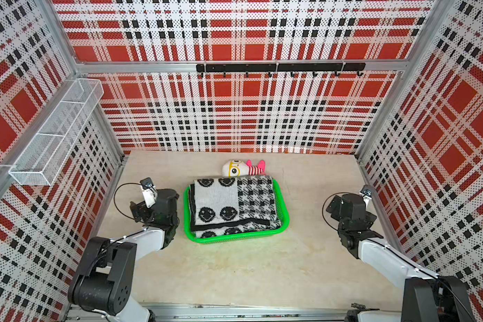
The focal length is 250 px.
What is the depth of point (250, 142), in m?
1.26
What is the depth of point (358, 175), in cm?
116.8
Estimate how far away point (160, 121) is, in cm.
113.9
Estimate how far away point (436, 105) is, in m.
0.82
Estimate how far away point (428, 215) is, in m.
0.86
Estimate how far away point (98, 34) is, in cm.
84.7
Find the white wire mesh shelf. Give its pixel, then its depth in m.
(40, 164), 0.696 m
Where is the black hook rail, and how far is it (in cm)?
(337, 68), 90.2 cm
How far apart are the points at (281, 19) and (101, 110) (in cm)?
78.3
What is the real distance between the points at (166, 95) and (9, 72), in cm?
49.0
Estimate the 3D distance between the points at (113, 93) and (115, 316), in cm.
84.5
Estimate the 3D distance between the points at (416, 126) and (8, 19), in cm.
128.8
